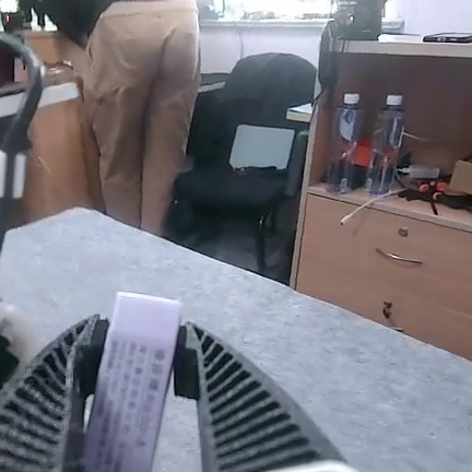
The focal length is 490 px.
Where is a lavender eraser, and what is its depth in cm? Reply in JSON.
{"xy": [126, 405], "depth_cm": 11.8}
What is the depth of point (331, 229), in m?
1.203
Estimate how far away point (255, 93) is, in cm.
171.3
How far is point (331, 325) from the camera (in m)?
0.444
